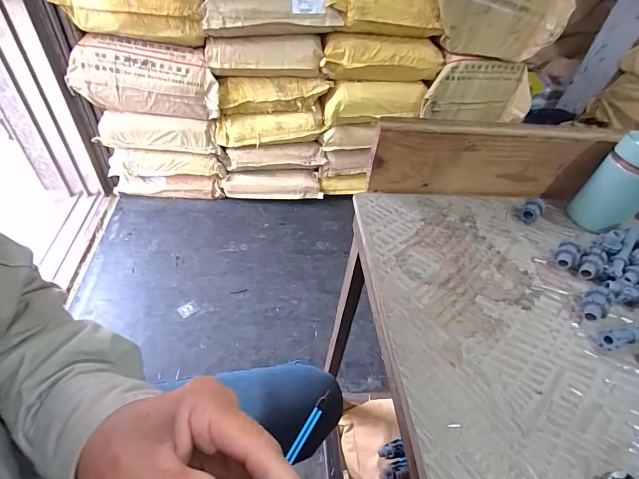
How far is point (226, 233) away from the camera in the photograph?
55.15 inches

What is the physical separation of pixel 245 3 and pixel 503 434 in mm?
1195

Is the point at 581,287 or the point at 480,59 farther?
the point at 480,59

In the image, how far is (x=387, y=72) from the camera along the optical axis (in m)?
1.27

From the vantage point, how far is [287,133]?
1374 millimetres

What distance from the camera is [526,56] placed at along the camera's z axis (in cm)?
122.4

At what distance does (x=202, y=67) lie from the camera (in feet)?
3.88

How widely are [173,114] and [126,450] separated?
1.31 m

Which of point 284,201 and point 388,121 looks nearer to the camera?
point 388,121

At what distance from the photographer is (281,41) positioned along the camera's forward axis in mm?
1164

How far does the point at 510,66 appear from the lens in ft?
4.15

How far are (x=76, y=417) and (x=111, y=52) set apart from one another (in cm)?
124.9

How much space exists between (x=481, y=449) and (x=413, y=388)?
6.1cm

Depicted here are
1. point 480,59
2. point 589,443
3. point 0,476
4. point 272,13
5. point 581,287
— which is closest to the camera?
point 0,476

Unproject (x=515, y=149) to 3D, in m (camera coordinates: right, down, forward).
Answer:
(0.238, -0.110, 0.437)

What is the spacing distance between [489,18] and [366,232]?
3.684 feet

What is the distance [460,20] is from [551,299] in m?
1.09

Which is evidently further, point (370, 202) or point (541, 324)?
point (370, 202)

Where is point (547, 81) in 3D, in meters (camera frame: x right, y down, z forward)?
(1.354, -0.938, 2.135)

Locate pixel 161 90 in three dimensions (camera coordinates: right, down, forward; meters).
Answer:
(-0.528, -0.498, 1.201)

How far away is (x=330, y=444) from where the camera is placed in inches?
31.83

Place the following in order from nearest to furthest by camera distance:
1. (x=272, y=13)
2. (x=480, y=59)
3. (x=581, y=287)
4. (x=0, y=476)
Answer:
(x=0, y=476)
(x=581, y=287)
(x=272, y=13)
(x=480, y=59)

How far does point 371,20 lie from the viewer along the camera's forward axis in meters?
1.16
